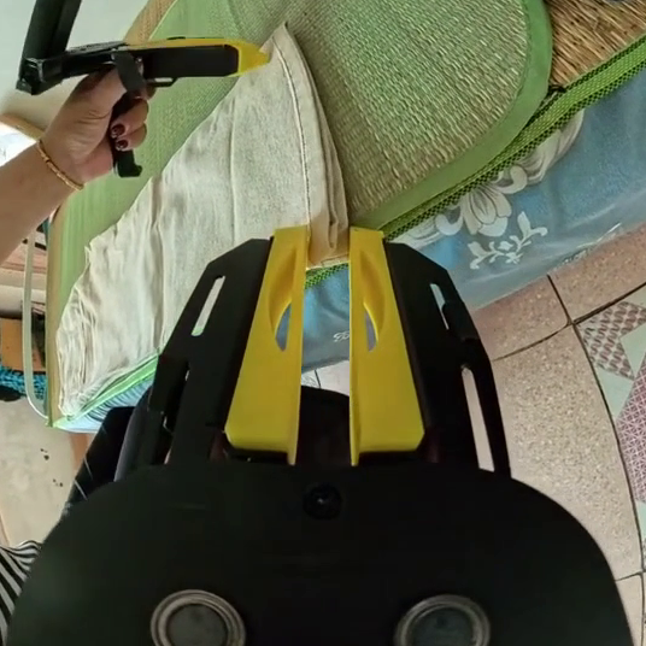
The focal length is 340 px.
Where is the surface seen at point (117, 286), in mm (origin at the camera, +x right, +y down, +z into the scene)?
(-306, -41, 454)

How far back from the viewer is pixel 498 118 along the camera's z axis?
0.452 feet

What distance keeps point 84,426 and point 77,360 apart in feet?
0.836

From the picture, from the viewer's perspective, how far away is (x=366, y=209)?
18.8 cm

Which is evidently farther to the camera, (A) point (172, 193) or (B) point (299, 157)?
(A) point (172, 193)

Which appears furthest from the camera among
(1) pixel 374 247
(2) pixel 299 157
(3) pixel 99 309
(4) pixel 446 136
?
(3) pixel 99 309

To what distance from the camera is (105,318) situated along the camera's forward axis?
0.491 metres

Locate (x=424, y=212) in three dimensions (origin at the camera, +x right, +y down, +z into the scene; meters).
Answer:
(0.055, -0.057, 0.170)

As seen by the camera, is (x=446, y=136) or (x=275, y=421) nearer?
(x=275, y=421)

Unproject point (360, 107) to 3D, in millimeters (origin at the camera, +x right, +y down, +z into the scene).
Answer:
(25, -138, 190)

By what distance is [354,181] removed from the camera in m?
0.194

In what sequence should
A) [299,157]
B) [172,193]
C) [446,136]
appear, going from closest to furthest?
[446,136]
[299,157]
[172,193]

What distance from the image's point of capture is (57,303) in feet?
2.721

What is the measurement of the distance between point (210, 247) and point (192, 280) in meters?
0.041

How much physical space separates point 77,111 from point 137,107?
49mm

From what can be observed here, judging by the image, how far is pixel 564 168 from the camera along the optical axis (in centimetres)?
14.1

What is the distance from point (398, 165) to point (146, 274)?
13.15 inches

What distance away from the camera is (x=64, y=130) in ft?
0.624

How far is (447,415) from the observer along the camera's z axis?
0.225 ft

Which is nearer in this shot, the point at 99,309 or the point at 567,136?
the point at 567,136

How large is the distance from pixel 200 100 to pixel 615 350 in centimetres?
76.3

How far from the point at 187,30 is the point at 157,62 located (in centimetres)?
33.2

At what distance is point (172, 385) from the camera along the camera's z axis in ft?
0.242
